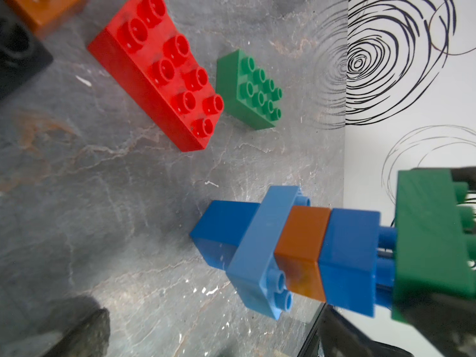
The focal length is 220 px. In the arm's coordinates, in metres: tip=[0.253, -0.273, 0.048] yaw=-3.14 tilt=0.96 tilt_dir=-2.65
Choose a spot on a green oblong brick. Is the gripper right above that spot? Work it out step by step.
Green oblong brick: at (434, 240)
Spot straight below the gripper: (155, 288)
Offset right in the image ≈ 0.043 m
Offset up in the image ≈ 0.035 m
Image right, in the arm's axes = (cos(yaw), sin(yaw)) = (cos(-3.14), sin(-3.14)) = (-1.000, -0.002)
Image up, in the arm's axes = (-sin(yaw), cos(yaw)) = (0.002, -1.000)
Move = offset right × image right + offset up × image up = 0.043 × (-1.000, -0.002) + 0.035 × (0.002, -1.000) = (-0.043, -0.035) m
New position = tip + move = (0.253, -0.273) + (-0.043, -0.035) = (0.210, -0.308) m
Distance to move = √((-0.043)² + (-0.035)²) = 0.055 m
Lined up (within 0.02 m)? 0.055 ≥ 0.02, so no
